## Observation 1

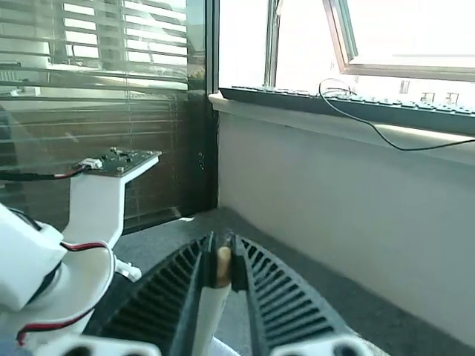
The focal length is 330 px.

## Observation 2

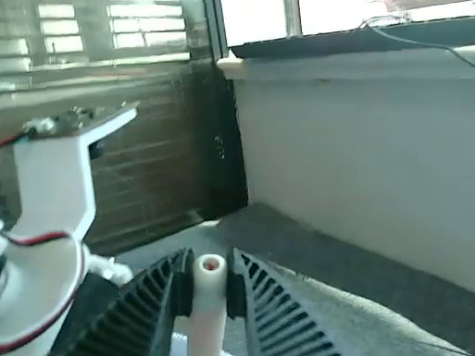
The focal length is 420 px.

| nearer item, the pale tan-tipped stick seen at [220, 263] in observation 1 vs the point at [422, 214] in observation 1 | the pale tan-tipped stick seen at [220, 263] in observation 1 |
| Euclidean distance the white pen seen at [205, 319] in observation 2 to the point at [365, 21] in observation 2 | 42 centimetres |
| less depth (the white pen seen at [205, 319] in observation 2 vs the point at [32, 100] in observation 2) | the white pen seen at [205, 319] in observation 2 |
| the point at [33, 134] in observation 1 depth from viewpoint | 57 centimetres |
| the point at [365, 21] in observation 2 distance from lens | 45 centimetres |
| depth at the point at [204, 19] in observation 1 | 68 centimetres |
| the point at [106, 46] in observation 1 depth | 61 centimetres |
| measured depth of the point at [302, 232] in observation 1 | 62 centimetres |
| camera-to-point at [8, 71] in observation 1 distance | 53 centimetres |
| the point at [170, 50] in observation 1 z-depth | 68 centimetres |
